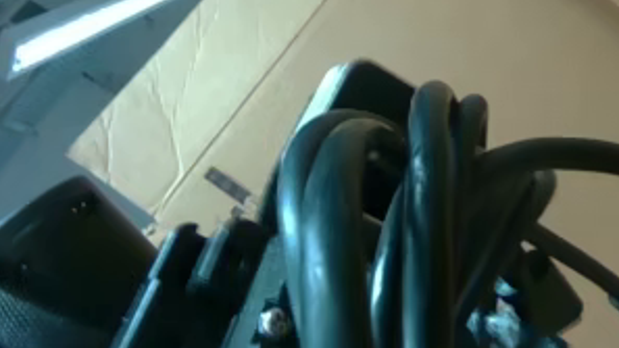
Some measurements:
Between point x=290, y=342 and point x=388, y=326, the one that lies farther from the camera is point x=290, y=342.
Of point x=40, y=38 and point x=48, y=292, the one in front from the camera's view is point x=48, y=292.
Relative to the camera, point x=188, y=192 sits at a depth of 95cm.
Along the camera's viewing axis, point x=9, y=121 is 357cm out.
